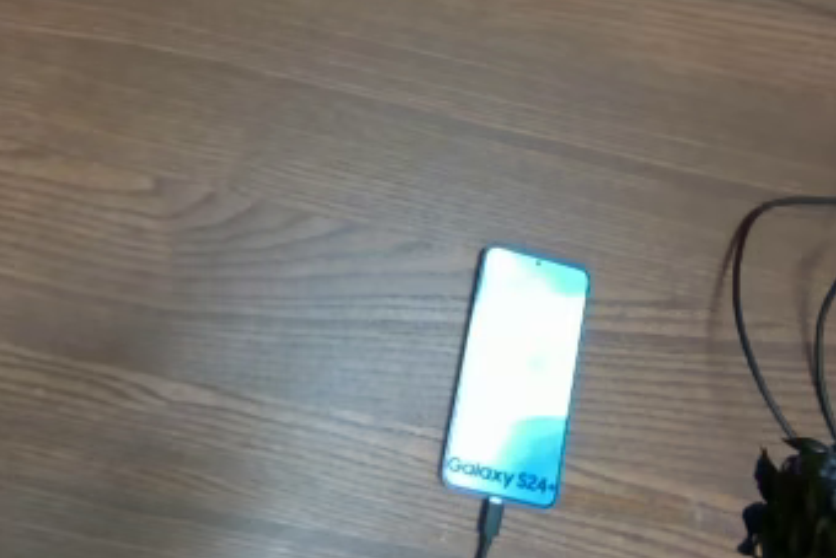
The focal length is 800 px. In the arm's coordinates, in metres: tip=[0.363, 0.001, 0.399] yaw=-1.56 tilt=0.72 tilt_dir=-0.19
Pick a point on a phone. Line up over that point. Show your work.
Phone: at (507, 438)
Where the gripper would land: (211, 447)
Gap right in the picture ≈ 0.184 m
Gap up in the picture ≈ 0.006 m
Picture right, in the arm's axes = (cos(yaw), sin(yaw)) = (cos(-1.56), sin(-1.56)) = (0.011, -1.000)
Picture up, in the arm's axes = (-sin(yaw), cos(yaw)) = (1.000, 0.011)
Move = gap right × picture right + gap up × picture up = 0.184 × (0.011, -1.000) + 0.006 × (1.000, 0.011) = (0.008, -0.184) m
Goal = tip + move = (0.363, 0.001) + (0.008, -0.184) = (0.371, -0.183) m
Length of the move = √(0.008² + (-0.184)²) = 0.184 m
Already lined up (within 0.02 m)? 0.184 ≥ 0.02, so no
